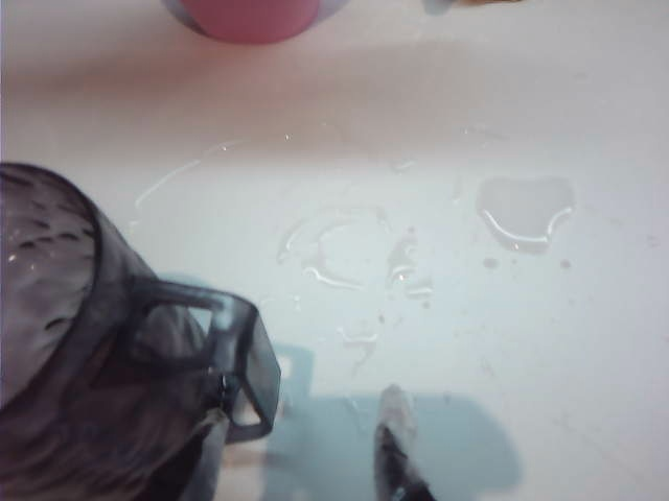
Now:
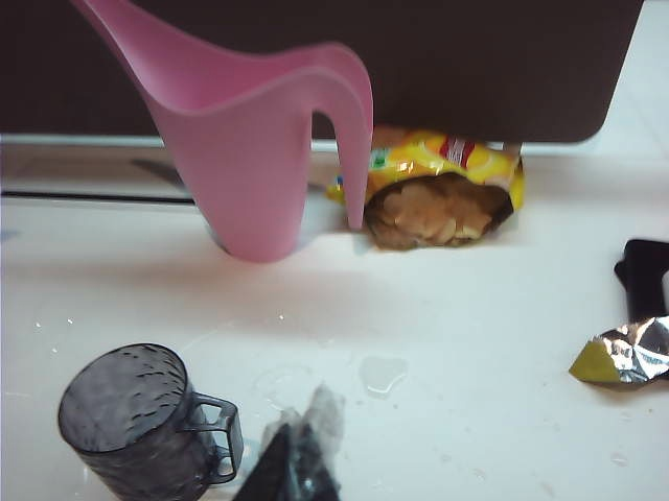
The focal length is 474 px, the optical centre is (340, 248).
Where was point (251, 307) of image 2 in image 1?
[257, 115]
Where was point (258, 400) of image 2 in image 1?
[294, 273]
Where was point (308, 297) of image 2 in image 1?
[357, 90]
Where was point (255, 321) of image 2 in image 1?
[268, 138]
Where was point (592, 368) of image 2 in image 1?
out of view
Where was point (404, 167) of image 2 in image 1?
out of view
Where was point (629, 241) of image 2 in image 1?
out of view
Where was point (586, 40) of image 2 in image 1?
out of view
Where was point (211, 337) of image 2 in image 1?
[193, 171]
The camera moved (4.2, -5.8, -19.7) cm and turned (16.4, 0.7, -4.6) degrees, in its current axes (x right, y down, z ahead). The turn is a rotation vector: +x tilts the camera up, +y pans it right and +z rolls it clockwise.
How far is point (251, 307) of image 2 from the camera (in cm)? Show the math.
In image 1: (257, 115)
Lens distortion: small
Corrected for the turn = (257, 115) rotated by (-16.4, -0.7, 4.6) degrees = (260, 248)
Parallax in y = 248 - 307 = -59 px
Pixels from centre = 248 - 248 = 0 px
Depth = (focal length * move down - pixels from centre * move ahead) / parallax = (474 * (-5.8) - 0 * (-19.7)) / (-59) = (-2749.2 - 0) / (-59) = -2749.2 / (-59) = 46.6 cm
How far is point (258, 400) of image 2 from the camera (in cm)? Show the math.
In image 1: (294, 273)
Lens distortion: small
Corrected for the turn = (294, 273) rotated by (-16.4, -0.7, 4.6) degrees = (278, 411)
Parallax in x = 278 - 258 = 20 px
Pixels from centre = 278 - 340 = -62 px
Depth = (focal length * move right - pixels from centre * move ahead) / parallax = (474 * 4.2 - (-62) * (-19.7)) / 20 = (1990.8 - 1221.4) / 20 = 769.4 / 20 = 38.5 cm
